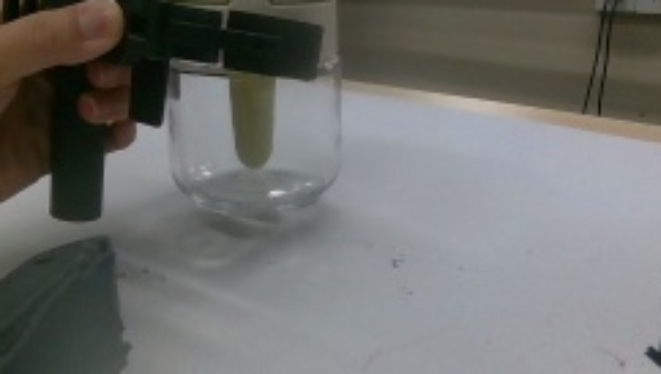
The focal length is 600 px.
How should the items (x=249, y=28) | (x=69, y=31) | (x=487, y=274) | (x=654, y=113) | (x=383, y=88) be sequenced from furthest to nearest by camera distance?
(x=654, y=113)
(x=383, y=88)
(x=487, y=274)
(x=249, y=28)
(x=69, y=31)

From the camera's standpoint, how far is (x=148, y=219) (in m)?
0.330

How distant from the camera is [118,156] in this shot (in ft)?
1.382

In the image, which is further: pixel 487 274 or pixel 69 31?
pixel 487 274

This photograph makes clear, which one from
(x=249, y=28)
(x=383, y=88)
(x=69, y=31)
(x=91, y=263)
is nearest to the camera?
(x=91, y=263)

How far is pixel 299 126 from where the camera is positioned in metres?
0.275

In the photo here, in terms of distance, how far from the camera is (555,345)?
215 millimetres

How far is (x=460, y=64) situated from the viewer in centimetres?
161.2

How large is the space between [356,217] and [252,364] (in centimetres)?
12.1

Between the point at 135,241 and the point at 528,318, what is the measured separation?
19.6cm

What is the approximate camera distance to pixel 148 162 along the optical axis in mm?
407

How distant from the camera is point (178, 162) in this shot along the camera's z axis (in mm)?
287

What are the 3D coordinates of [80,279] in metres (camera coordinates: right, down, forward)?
(-0.034, 0.013, 0.080)

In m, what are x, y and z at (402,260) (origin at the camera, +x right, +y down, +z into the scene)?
(0.034, 0.035, 0.276)

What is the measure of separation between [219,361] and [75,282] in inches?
5.89

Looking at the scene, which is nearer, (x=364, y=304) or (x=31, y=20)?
(x=31, y=20)

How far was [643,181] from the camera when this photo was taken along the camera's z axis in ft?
1.115

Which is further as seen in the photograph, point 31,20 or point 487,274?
point 487,274

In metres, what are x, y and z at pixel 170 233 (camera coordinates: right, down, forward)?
(-0.084, 0.025, 0.313)

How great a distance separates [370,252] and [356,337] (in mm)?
64

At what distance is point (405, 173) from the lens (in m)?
0.368

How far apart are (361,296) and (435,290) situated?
3.2 centimetres

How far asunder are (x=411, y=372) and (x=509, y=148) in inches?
9.02
